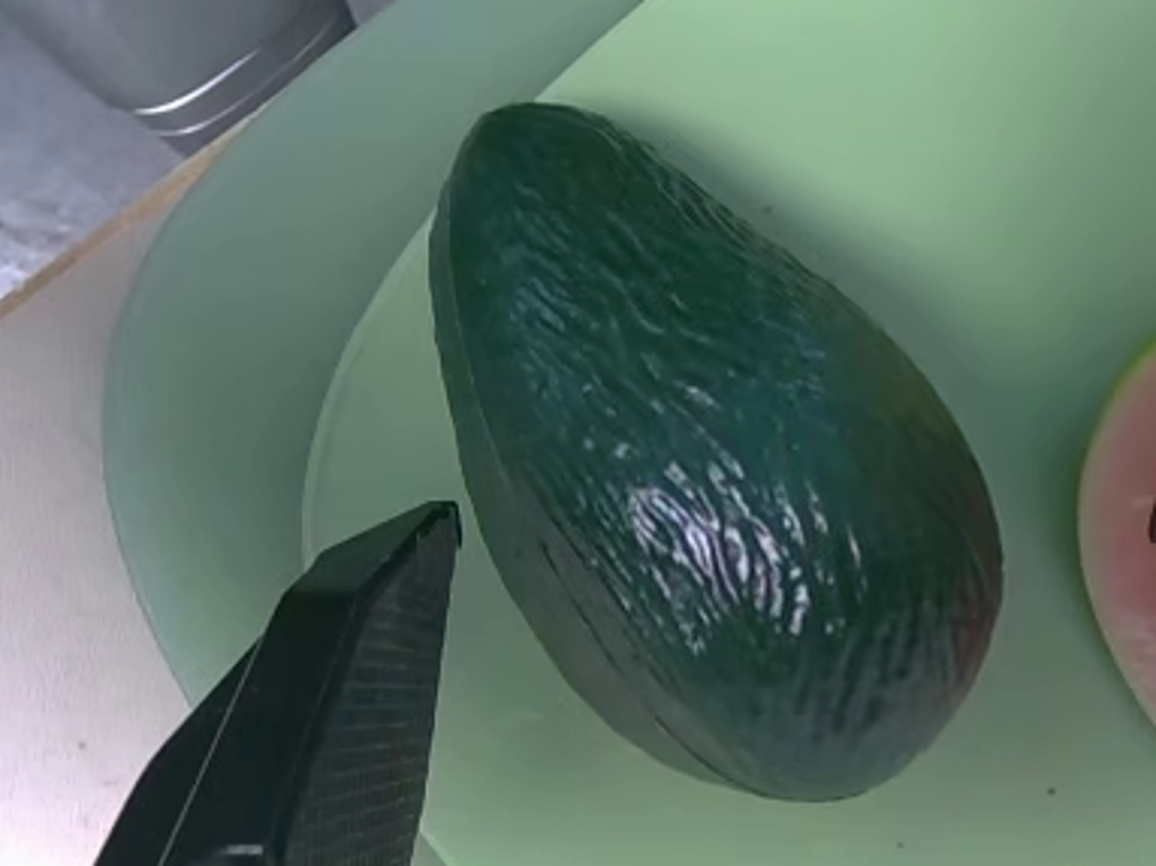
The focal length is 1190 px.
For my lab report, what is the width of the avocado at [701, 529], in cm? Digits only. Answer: 5.5
